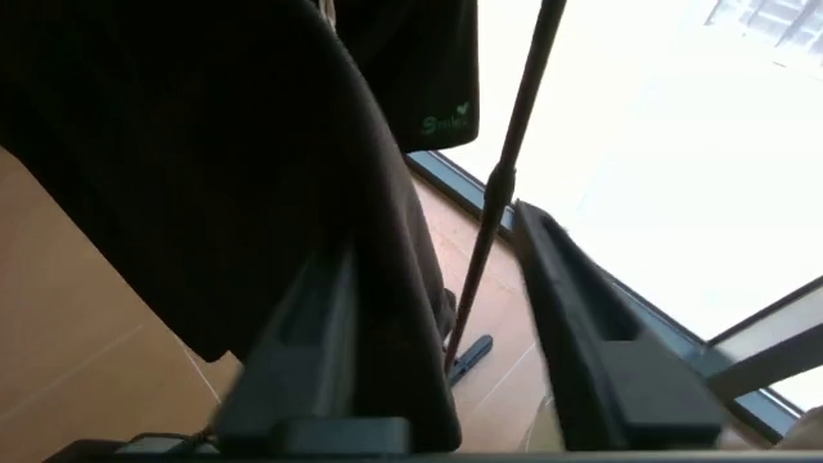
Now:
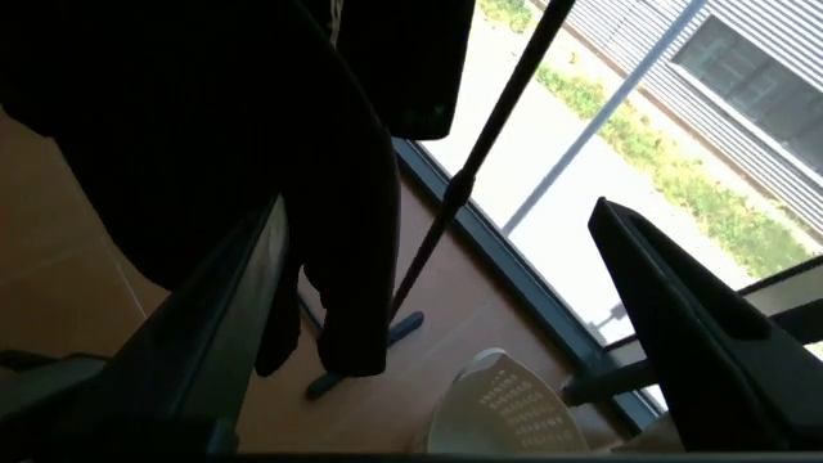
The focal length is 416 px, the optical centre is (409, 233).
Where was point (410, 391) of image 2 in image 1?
[492, 424]
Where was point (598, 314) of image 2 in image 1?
[690, 307]
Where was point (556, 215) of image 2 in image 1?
[617, 206]
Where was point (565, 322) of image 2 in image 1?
[652, 322]
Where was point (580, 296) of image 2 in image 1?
[664, 290]
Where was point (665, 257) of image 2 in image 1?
on the gripper
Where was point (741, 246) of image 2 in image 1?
out of view
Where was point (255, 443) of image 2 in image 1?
out of view
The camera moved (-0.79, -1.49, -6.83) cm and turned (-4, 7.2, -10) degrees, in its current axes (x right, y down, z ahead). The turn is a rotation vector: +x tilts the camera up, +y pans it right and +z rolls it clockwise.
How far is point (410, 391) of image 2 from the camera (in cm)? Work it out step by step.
Match in image 1: (492, 424)
Lens distortion: small
Without the rotation = (492, 424) rotated by (4, -7.2, 10) degrees = (407, 394)
Shift in x = 407 - 410 = -3 px, too small to triangulate
Depth by eye ≈ 120.5 cm
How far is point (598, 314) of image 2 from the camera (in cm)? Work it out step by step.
Match in image 1: (690, 307)
Lens distortion: small
Without the rotation = (690, 307) rotated by (4, -7.2, 10) degrees = (604, 313)
Shift in x = 604 - 598 = 6 px, too small to triangulate
Depth by eye ≈ 142.4 cm
